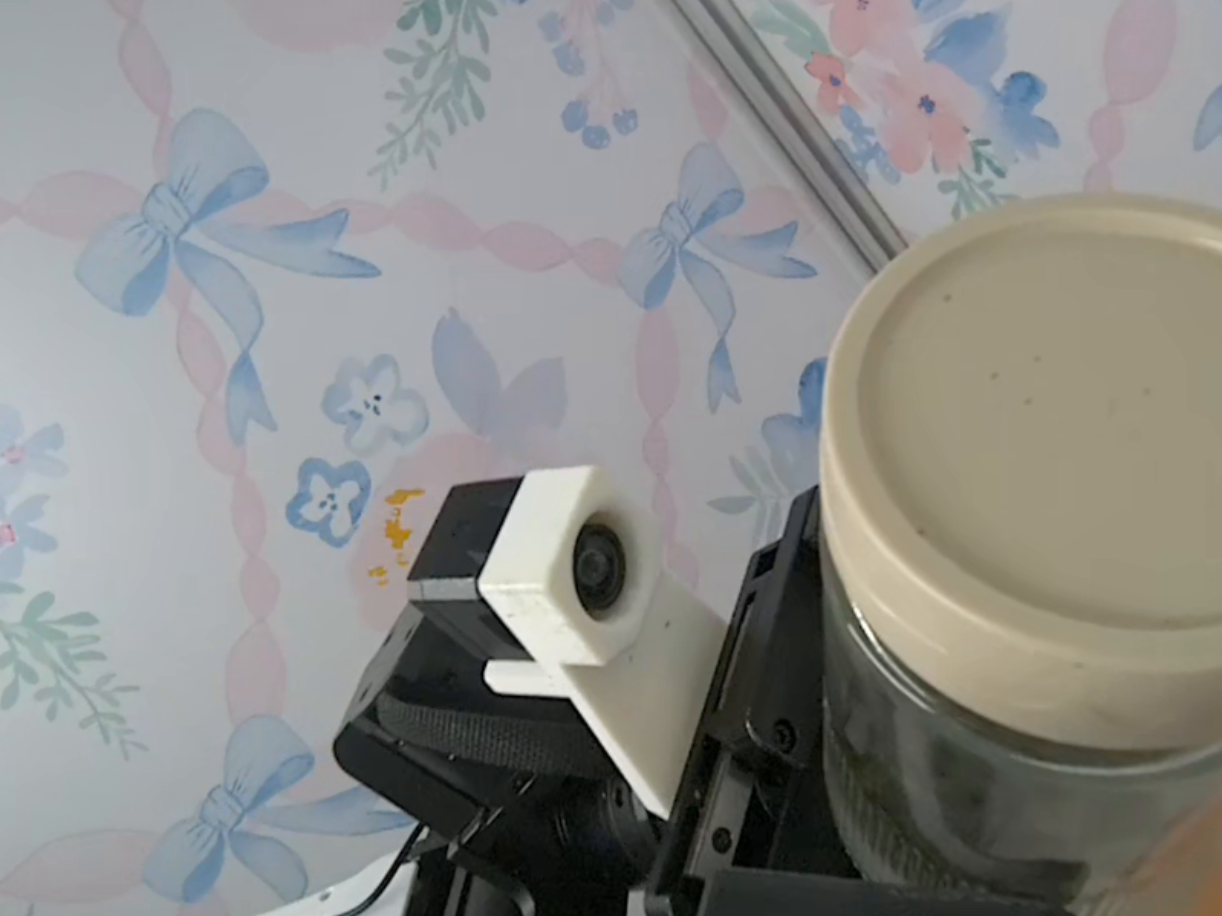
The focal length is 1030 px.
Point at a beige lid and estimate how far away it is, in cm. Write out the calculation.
Position in the image: (1137, 453)
Edges: (1103, 748), (1158, 200)
Size in the image = √((1158 − 1103)² + (748 − 200)²) = 551 px
Actual size ≈ 7.7 cm
Depth = focal length × actual size / size in the image = 1030 × 7.7 / 551 = 14.4 cm
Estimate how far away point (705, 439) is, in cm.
89.0
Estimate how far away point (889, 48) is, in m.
0.754
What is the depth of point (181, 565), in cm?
71.8
